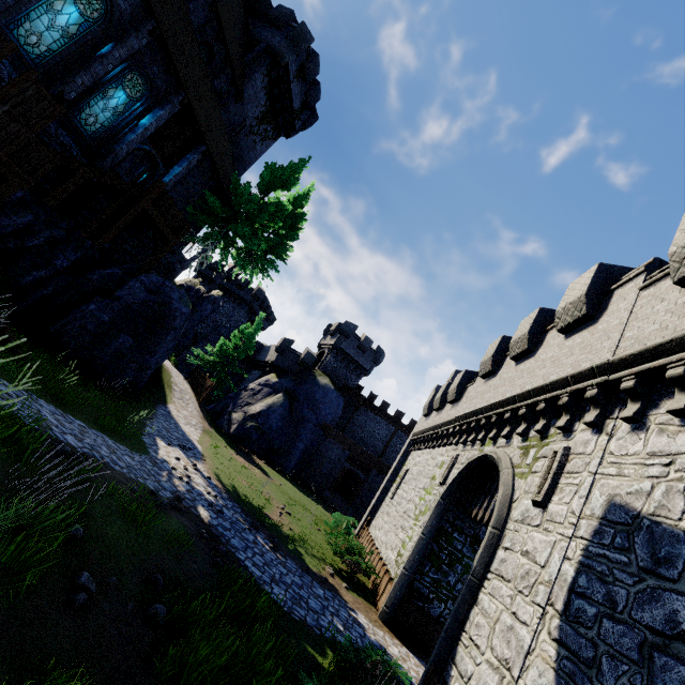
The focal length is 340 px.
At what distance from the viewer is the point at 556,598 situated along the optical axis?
5836 mm

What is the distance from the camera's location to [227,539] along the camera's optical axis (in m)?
9.87

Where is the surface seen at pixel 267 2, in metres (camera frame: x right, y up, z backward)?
(-5.79, 26.09, -26.30)

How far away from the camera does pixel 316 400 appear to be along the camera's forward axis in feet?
115

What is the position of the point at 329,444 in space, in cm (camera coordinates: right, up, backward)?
(-131, -1002, -3356)

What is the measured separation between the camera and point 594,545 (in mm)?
5746

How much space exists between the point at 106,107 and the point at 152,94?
90.7 inches

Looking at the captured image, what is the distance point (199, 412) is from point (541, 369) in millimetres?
23611

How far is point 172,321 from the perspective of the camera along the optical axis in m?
18.5

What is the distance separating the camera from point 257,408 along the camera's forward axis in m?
32.3

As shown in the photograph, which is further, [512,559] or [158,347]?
[158,347]

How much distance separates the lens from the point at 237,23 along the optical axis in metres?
22.9

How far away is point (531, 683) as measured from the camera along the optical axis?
534cm

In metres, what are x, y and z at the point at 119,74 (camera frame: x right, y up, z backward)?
(-9.57, 11.50, -14.70)

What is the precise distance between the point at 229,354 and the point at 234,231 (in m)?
16.6

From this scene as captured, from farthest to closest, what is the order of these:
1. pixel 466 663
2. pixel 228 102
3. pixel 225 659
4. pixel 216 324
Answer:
pixel 216 324, pixel 228 102, pixel 466 663, pixel 225 659

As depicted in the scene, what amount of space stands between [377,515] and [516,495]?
1699 cm

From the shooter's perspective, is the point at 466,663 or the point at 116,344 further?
the point at 116,344

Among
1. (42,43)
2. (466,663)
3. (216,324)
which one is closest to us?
(466,663)

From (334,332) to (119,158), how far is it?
28706 millimetres

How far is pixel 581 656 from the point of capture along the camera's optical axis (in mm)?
4855

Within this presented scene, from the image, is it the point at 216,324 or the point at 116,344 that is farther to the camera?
the point at 216,324

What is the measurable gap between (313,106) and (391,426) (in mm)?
34362
